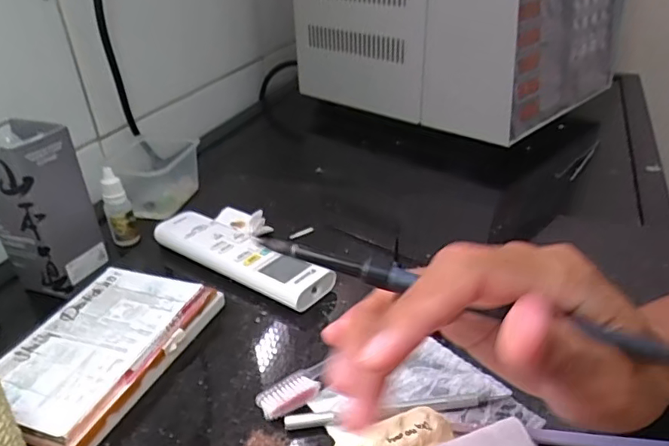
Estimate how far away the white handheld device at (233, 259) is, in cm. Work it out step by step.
Edge pixels: (175, 215), (330, 292)
Real size ~ 14.7 cm
Size in pixels = sqrt((330 - 175)**2 + (292 - 215)**2) = 173 px
Focal length ~ 530 px
Depth = focal length * real size / size in pixels = 530 * 14.7 / 173 = 45.0 cm
